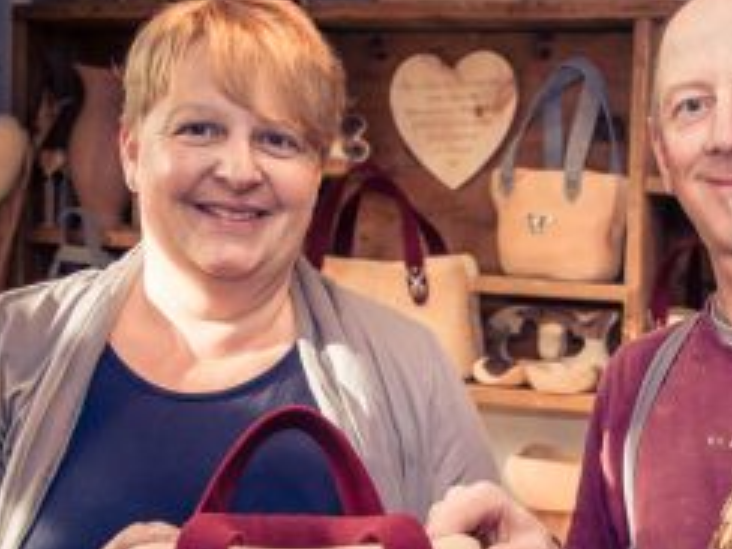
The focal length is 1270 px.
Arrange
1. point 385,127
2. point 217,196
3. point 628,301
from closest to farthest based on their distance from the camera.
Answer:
point 217,196
point 628,301
point 385,127

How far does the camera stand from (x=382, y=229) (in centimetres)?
403

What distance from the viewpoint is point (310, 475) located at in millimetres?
1366

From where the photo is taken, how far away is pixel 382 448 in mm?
1392

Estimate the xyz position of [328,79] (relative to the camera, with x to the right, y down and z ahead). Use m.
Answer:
(-0.04, -0.21, 1.42)

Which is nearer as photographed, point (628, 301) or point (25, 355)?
point (25, 355)

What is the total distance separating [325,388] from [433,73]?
2.52m

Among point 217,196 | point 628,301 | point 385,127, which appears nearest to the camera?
point 217,196

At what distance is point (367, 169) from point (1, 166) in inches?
47.3

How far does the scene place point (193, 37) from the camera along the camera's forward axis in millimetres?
1393

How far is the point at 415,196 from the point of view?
3982 millimetres

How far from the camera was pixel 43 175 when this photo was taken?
164 inches

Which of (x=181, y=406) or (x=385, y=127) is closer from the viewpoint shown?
(x=181, y=406)

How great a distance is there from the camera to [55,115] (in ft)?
13.4

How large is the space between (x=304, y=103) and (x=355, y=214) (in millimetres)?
2421

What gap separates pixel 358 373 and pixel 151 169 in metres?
0.30

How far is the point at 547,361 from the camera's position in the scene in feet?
11.5

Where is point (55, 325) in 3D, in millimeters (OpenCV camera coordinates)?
(-331, 59, 1450)

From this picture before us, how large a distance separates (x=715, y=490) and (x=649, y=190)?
6.93ft

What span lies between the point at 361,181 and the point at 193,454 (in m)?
2.14

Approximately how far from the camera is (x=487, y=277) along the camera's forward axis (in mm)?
3535

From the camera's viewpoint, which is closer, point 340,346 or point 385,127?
point 340,346

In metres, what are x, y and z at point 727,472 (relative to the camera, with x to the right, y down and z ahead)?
(0.40, 0.22, 1.34)
